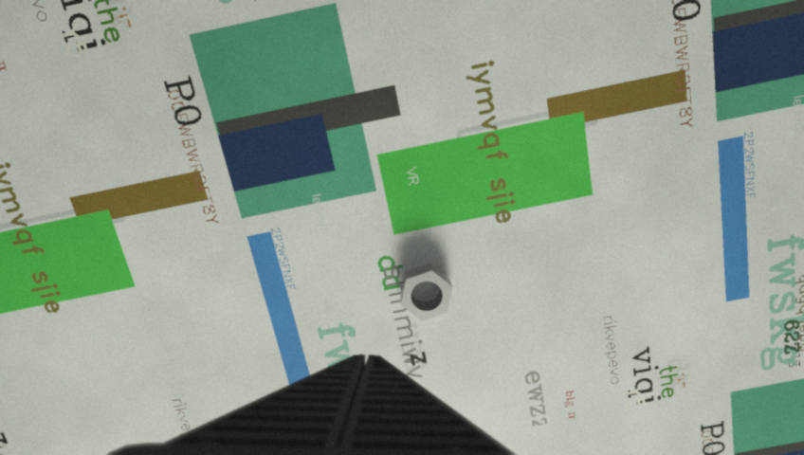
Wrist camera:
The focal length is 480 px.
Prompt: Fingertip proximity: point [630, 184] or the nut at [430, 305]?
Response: the nut at [430, 305]

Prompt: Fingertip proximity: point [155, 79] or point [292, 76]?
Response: point [292, 76]

